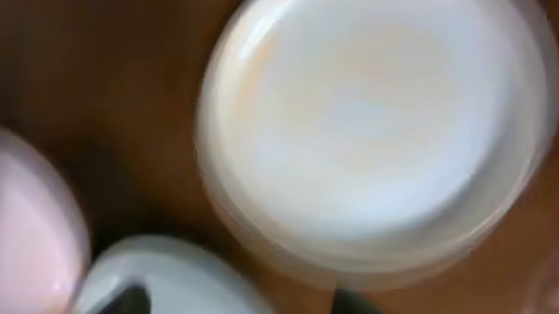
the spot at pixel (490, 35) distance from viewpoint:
232 mm
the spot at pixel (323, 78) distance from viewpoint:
254 mm
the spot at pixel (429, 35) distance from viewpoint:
238 mm
